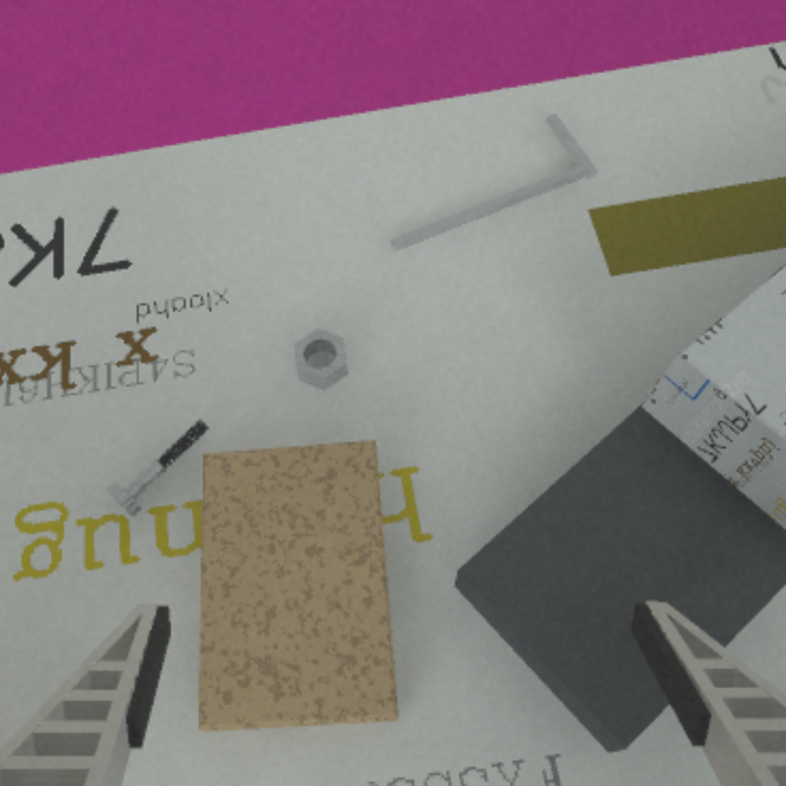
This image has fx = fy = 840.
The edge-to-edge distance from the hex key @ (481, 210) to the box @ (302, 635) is 5.9 cm.
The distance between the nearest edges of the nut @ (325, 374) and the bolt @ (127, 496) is 2.6 cm.
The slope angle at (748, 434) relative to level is 81°.
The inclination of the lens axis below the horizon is 65°.
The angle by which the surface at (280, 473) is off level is 0°.
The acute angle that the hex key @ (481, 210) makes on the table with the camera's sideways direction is 24°.
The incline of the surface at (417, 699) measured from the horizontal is 0°.
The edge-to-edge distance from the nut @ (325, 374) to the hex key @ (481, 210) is 3.3 cm.
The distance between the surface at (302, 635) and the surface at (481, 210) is 12.4 cm.
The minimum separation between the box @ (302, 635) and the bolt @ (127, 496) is 0.4 cm.
